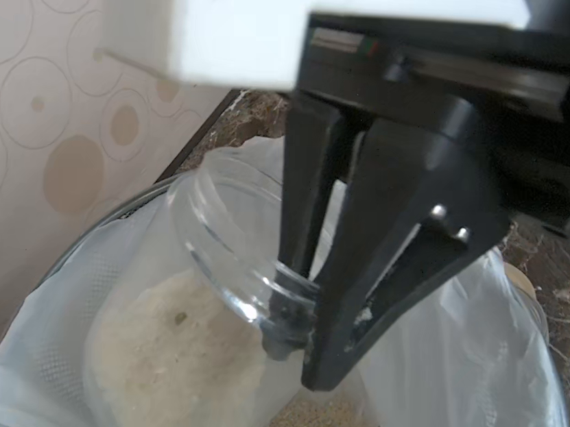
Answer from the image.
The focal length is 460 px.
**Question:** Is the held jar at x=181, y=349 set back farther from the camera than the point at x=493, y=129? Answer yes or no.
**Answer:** Yes

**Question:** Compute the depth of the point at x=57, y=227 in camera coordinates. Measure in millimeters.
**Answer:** 599 millimeters

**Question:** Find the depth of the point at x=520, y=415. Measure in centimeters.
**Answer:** 20.0 centimeters

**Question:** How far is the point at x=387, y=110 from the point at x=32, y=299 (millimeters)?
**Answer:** 215 millimeters

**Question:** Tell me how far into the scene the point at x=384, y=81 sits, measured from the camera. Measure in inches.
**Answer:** 4.9 inches

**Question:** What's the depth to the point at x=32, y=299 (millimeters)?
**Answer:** 240 millimeters

